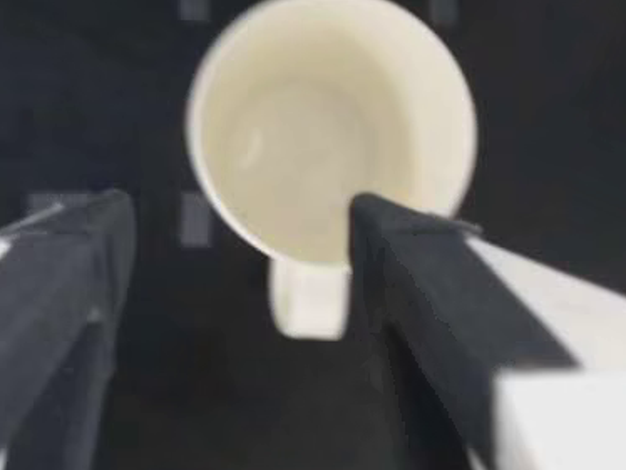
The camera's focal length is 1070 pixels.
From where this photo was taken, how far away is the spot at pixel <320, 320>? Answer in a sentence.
I'd estimate 0.302 m.
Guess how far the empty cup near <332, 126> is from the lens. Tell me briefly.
Depth: 0.378 m.
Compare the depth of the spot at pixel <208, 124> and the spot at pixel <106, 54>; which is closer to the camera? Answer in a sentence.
It's the spot at pixel <208, 124>.
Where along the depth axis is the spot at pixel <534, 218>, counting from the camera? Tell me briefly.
Depth: 0.389 m.
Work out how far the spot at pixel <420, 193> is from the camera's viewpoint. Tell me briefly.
0.335 m from the camera.
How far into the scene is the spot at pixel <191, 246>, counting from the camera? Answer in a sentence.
It's 0.371 m away.
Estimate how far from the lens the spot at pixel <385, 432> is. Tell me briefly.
Estimated at 0.381 m.
